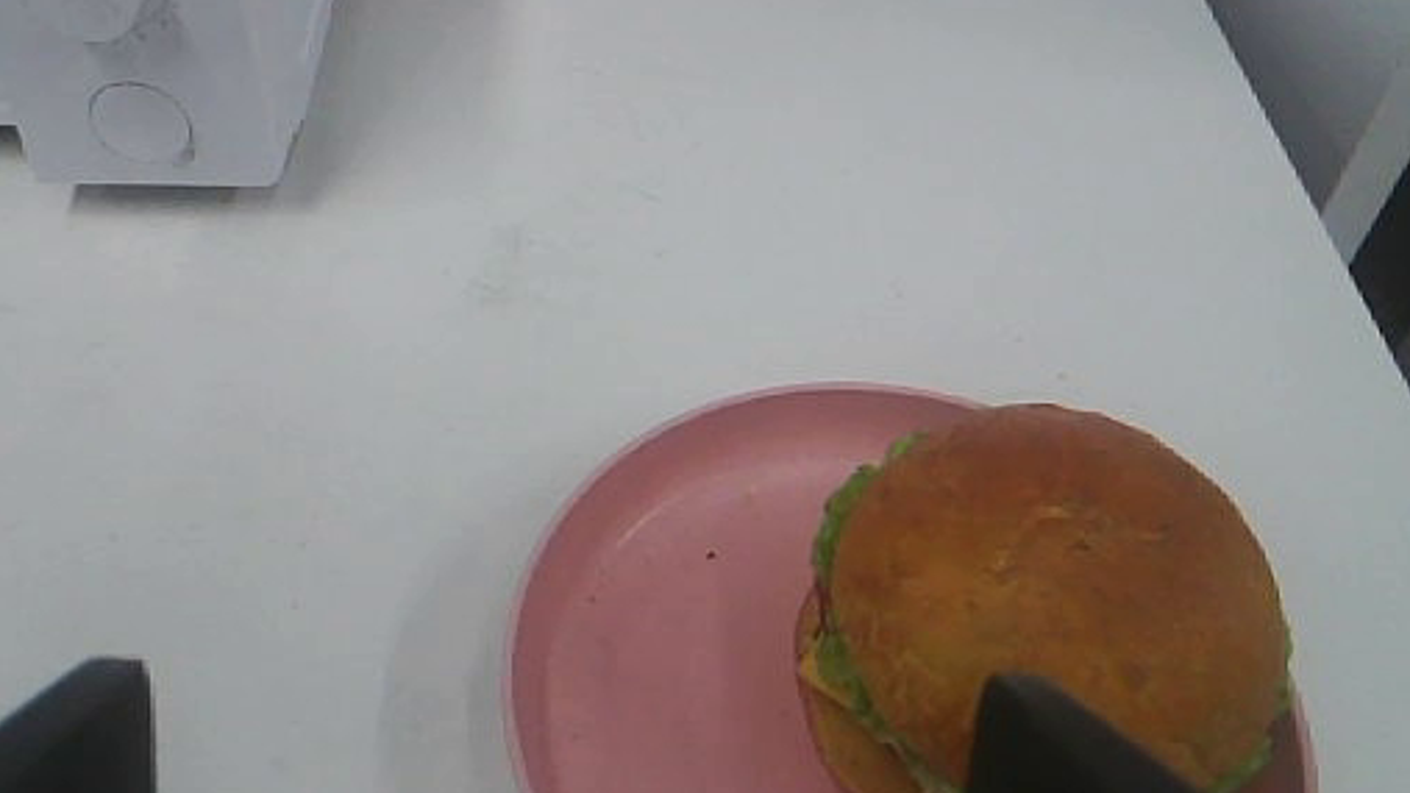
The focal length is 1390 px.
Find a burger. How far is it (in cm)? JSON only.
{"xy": [1052, 610], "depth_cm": 29.6}
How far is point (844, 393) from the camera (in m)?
0.431
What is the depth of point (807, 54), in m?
0.602
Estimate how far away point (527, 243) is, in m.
0.522
